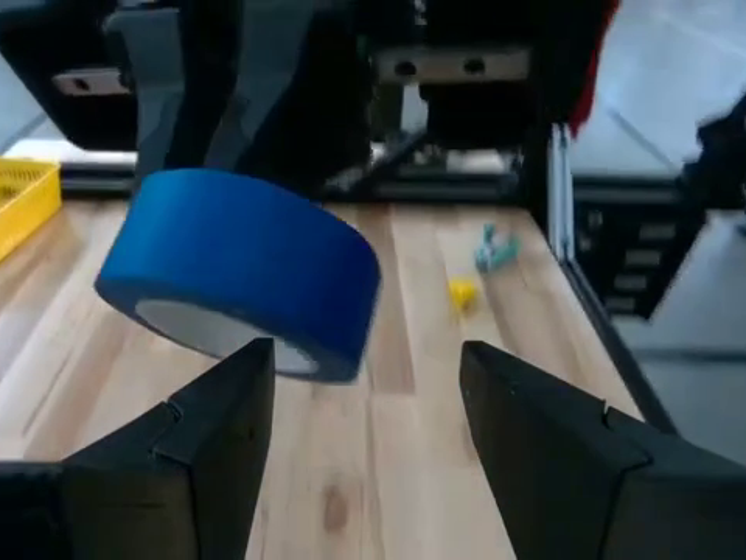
[request] Looking at the image, how far left or right of the fingertips is the blue tape roll, in inches? Round it. Reply in plain English.
[reply] 1 inch left to line up with the blue tape roll.
[request] Tell me whether the blue tape roll is above or below the gripper axis in the wrist view, and how far. Give it in inches. Round it. Reply in plain English.
[reply] I'd say 1 inch up.
[request] Depth estimate for the blue tape roll, please. Give it in inches. Round it. Reply in plain English.
[reply] It's about 4 inches away.
